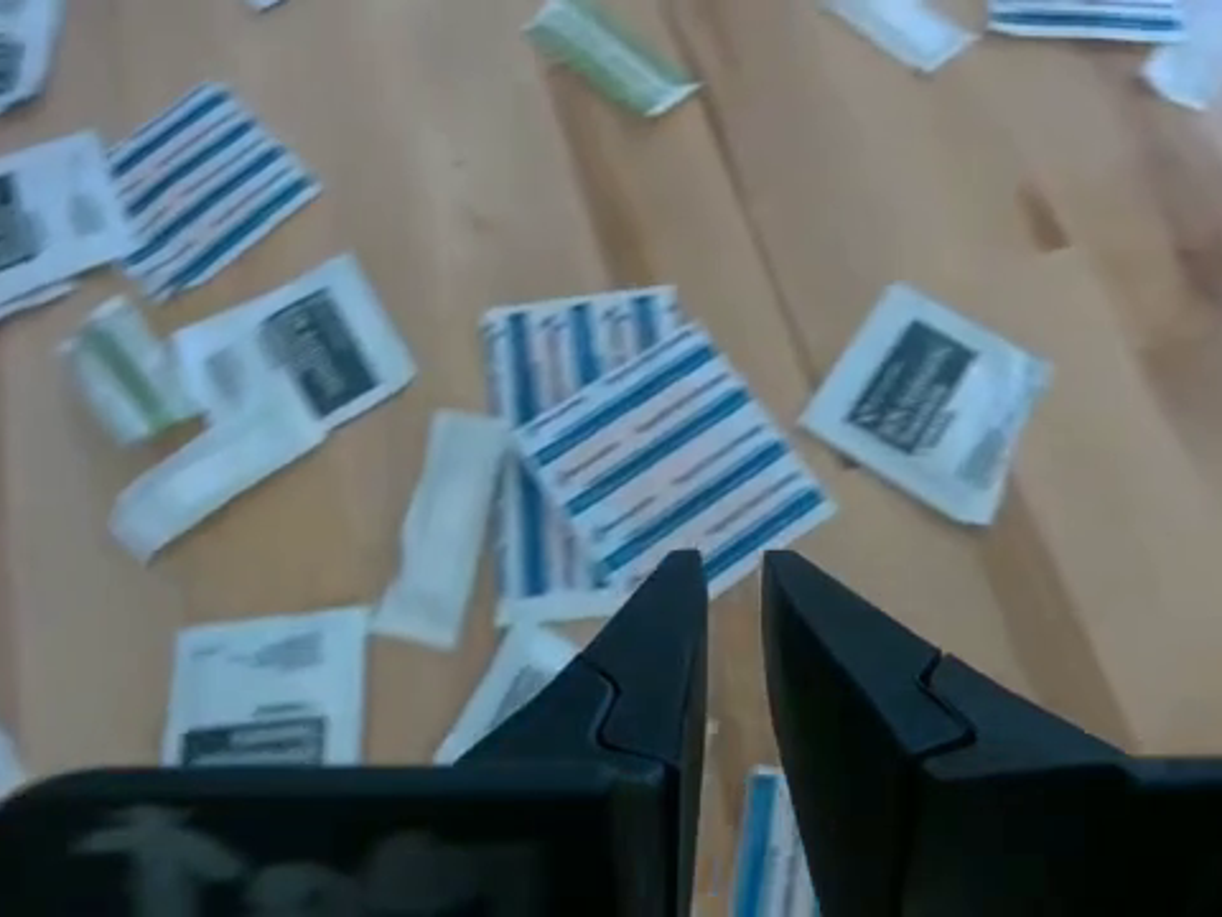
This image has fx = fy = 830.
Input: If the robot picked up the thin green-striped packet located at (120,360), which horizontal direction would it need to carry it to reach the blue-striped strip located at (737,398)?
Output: Right.
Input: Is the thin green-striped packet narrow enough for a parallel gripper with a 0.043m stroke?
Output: Yep.
